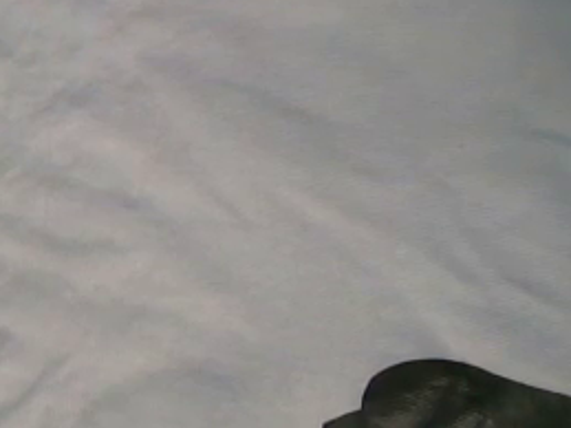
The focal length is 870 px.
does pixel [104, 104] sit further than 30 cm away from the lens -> no
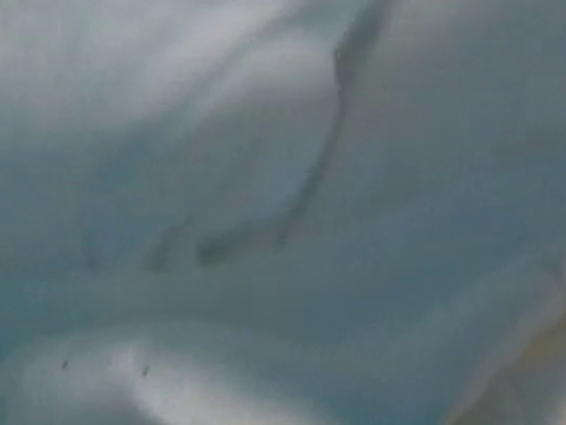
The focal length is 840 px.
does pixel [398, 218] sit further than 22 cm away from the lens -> yes
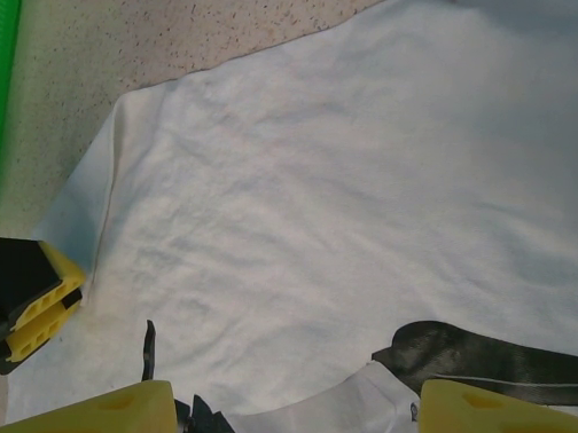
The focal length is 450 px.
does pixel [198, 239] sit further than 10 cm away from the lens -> yes
